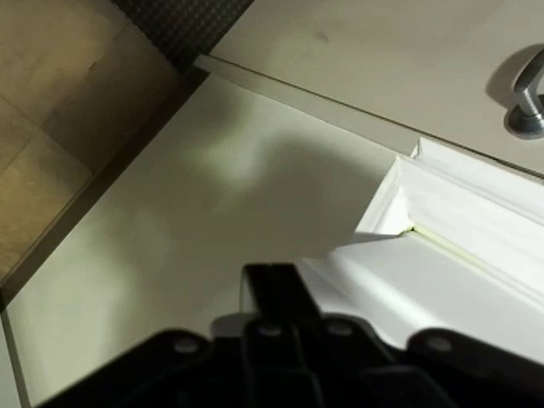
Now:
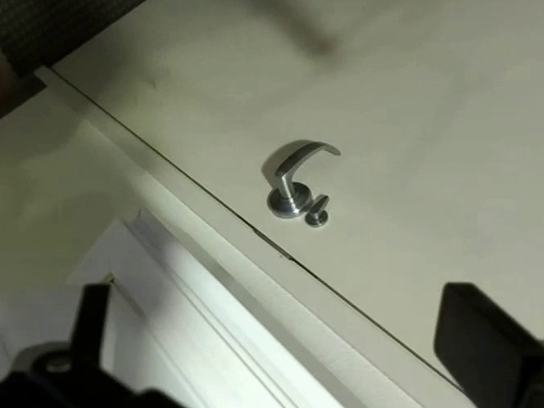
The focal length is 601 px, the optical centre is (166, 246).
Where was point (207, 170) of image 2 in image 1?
[416, 110]
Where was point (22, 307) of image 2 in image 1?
[332, 271]
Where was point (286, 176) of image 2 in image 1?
[528, 90]
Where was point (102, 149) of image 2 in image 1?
[285, 119]
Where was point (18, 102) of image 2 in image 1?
[185, 97]
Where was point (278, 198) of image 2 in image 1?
[520, 118]
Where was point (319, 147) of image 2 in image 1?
out of view
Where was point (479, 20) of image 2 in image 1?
out of view
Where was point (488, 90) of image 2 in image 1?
out of view
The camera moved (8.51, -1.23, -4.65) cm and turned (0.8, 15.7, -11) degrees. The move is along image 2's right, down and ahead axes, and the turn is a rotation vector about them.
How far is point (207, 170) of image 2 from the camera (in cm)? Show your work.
Match in image 1: (416, 110)
Lens distortion: small
With the camera's turn undone = (416, 110) rotated by (-0.8, -15.7, 11) degrees = (257, 160)
Disparity in x = 257 - 207 = 50 px
Pixels from centre = 257 - 166 = 91 px
Depth = (focal length * move right - pixels from centre * move ahead) / disparity = (601 * 8.51 - 91 * (-4.65)) / 50 = (5114.51 - (-423.15)) / 50 = 5537.66 / 50 = 110.8 cm
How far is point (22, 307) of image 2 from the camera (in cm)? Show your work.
Match in image 1: (332, 271)
Lens distortion: small
With the camera's turn undone = (332, 271) rotated by (-0.8, -15.7, 11) degrees = (156, 293)
Disparity in x = 156 - 22 = 134 px
Pixels from centre = 156 - 166 = -10 px
Depth = (focal length * move right - pixels from centre * move ahead) / disparity = (601 * 8.51 - (-10) * (-4.65)) / 134 = (5114.51 - 46.5) / 134 = 5068.01 / 134 = 37.8 cm
